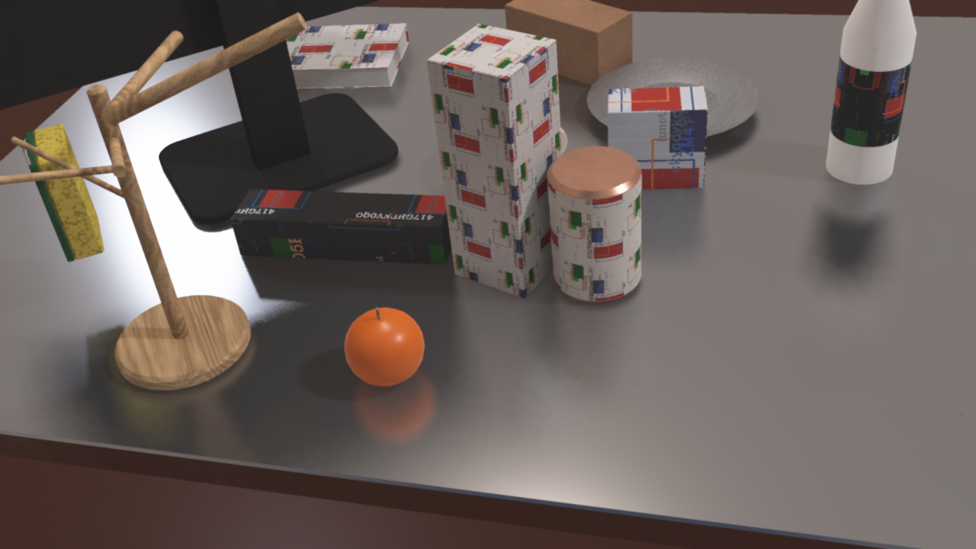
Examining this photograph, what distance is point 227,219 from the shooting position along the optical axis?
101.6cm

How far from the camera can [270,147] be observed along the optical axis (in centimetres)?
106.0

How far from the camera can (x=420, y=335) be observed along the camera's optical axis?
803mm

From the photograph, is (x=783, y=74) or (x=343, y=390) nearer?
(x=343, y=390)

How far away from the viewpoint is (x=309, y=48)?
49.29 inches

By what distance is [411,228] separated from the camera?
0.913 meters

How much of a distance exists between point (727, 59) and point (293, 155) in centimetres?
49.7

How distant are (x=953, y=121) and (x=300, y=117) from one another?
64.9 cm

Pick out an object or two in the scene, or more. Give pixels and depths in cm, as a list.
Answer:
- can [595, 223]: 82.0 cm
- box [498, 152]: 80.7 cm

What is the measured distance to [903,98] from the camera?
0.933 meters

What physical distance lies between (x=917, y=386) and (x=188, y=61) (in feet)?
3.080

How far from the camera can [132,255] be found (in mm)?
986

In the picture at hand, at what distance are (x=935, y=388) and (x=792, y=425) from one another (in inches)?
4.40

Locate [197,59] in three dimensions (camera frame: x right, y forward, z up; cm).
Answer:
(-36.0, 131.2, 26.6)

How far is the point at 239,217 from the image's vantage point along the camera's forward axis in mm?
945

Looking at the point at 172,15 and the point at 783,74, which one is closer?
the point at 172,15

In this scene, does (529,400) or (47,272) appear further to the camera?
(47,272)

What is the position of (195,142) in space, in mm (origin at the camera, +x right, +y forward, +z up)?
(-311, 1125, 140)
